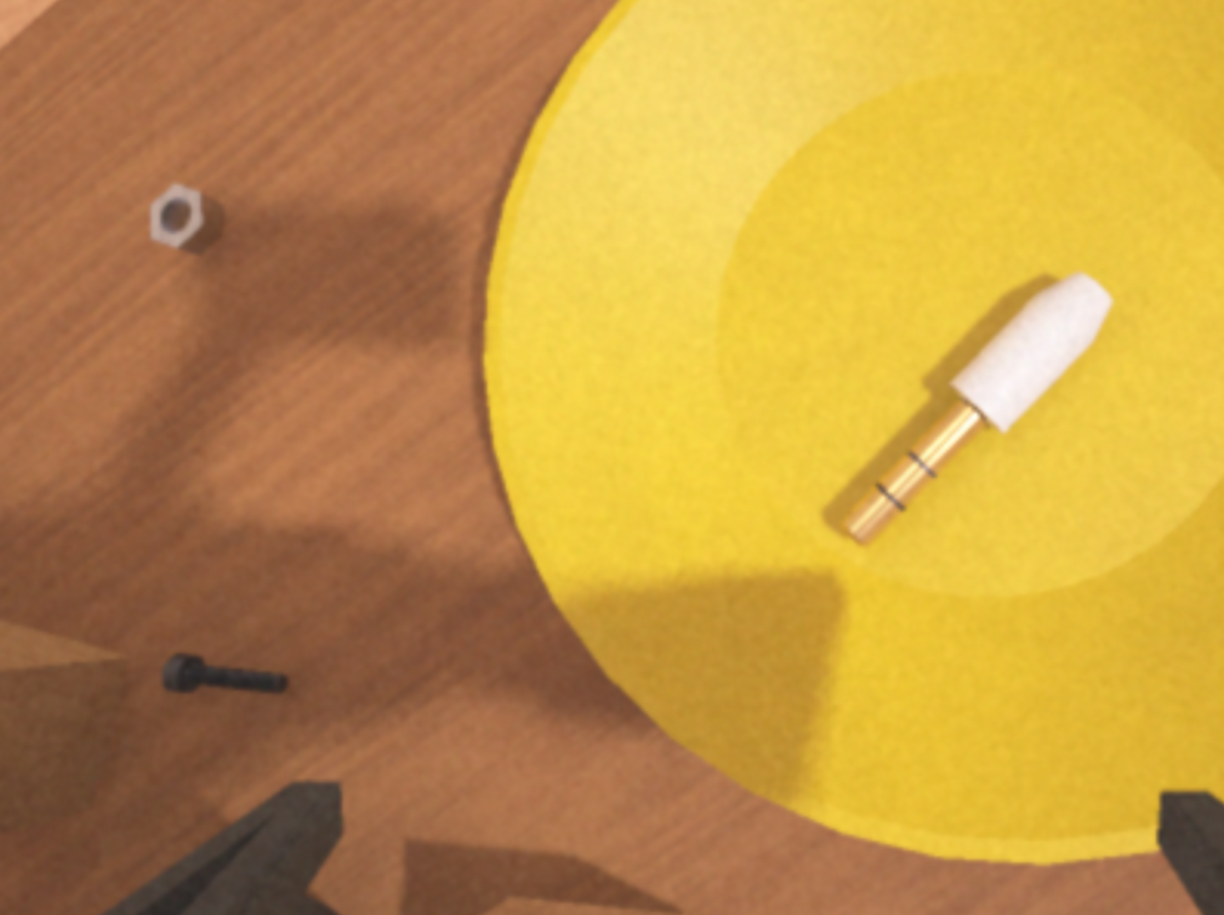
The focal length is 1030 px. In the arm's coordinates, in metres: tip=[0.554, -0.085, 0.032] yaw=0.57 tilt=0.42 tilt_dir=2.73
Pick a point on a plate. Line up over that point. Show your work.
Plate: at (898, 211)
Where the gripper would land: (855, 712)
Offset right in the image: about 0.007 m
Offset up in the image: about 0.086 m
Image right, in the arm's axes = (cos(yaw), sin(yaw)) = (cos(0.57), sin(0.57)) = (0.842, 0.540)
Image up, in the arm's axes = (-sin(yaw), cos(yaw)) = (-0.540, 0.842)
Move = offset right * image right + offset up * image up = 0.007 * (0.842, 0.540) + 0.086 * (-0.540, 0.842) = (-0.041, 0.076) m
Target = tip + move = (0.554, -0.085) + (-0.041, 0.076) = (0.513, -0.009) m
Distance to move = sqrt((-0.041)^2 + 0.076^2) = 0.086 m
Already lined up (within 0.02 m)? 0.086 >= 0.02, so no
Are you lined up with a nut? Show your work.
Nut: at (180, 211)
Where the gripper would land: (855, 712)
Offset right in the image: about -0.151 m
Offset up in the image: about 0.098 m
Image right, in the arm's axes = (cos(yaw), sin(yaw)) = (cos(0.57), sin(0.57)) = (0.842, 0.540)
Image up, in the arm's axes = (-sin(yaw), cos(yaw)) = (-0.540, 0.842)
Move = offset right * image right + offset up * image up = -0.151 * (0.842, 0.540) + 0.098 * (-0.540, 0.842) = (-0.180, 0.001) m
Target = tip + move = (0.554, -0.085) + (-0.180, 0.001) = (0.374, -0.084) m
Distance to move = sqrt((-0.180)^2 + 0.001^2) = 0.180 m
Lined up (within 0.02 m)? 0.180 >= 0.02, so no
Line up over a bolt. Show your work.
Bolt: at (198, 673)
Where the gripper would land: (855, 712)
Offset right in the image: about -0.132 m
Offset up in the image: about 0.000 m
Image right, in the arm's axes = (cos(yaw), sin(yaw)) = (cos(0.57), sin(0.57)) = (0.842, 0.540)
Image up, in the arm's axes = (-sin(yaw), cos(yaw)) = (-0.540, 0.842)
Move = offset right * image right + offset up * image up = -0.132 * (0.842, 0.540) + 0.000 * (-0.540, 0.842) = (-0.111, -0.071) m
Target = tip + move = (0.554, -0.085) + (-0.111, -0.071) = (0.443, -0.156) m
Distance to move = sqrt((-0.111)^2 + (-0.071)^2) = 0.132 m
Already lined up (within 0.02 m)? 0.132 >= 0.02, so no
